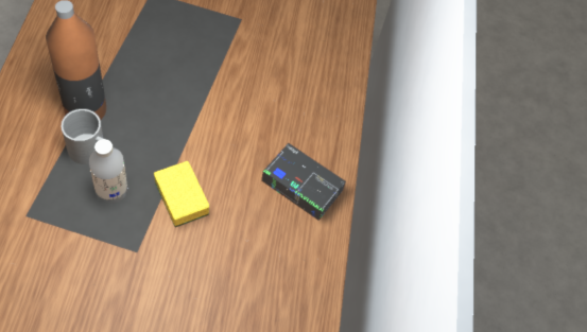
Question: what's the real distance the mug @ <81, 128> to the sponge @ <182, 194>
Answer in feet. Return JSON.
Answer: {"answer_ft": 0.9}

Question: Guess how far the box @ <303, 180> is from the lens. Answer in feet. Return JSON.
Answer: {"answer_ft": 4.7}

Question: How much distance separates the camera from the bottle @ <75, 62> in feet? Return JSON.
Answer: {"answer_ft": 4.3}

Question: How far back from the lens is the surface at <1, 32> in feet? Return JSON.
Answer: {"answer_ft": 8.8}

Question: How far away from the viewer does the mug @ <81, 128> sit in feet? Return JSON.
Answer: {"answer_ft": 4.8}

